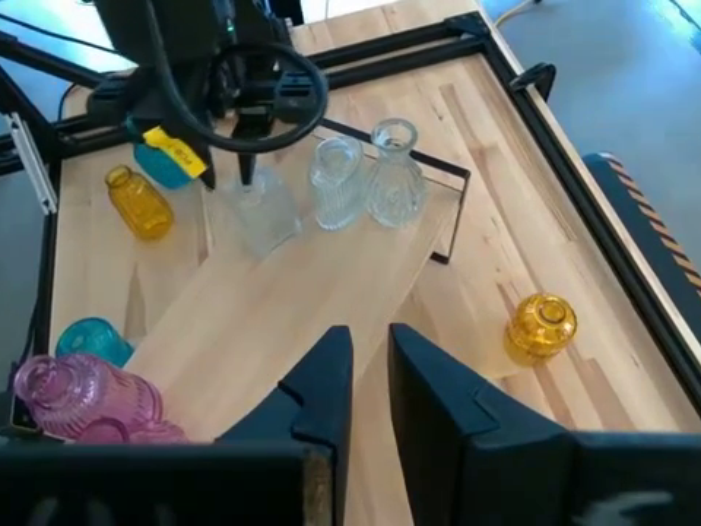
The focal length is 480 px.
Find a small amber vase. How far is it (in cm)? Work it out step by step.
Location: (143, 209)
Edges: (112, 169), (164, 234)
Size in pixels = sqrt((164 - 112)**2 + (234 - 169)**2) = 83 px
Real size ~ 11.6 cm
Distance from the camera = focal length * real size / size in pixels = 480 * 11.6 / 83 = 67.1 cm
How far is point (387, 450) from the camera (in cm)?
51.4
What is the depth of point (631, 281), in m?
0.560
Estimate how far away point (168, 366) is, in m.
0.437
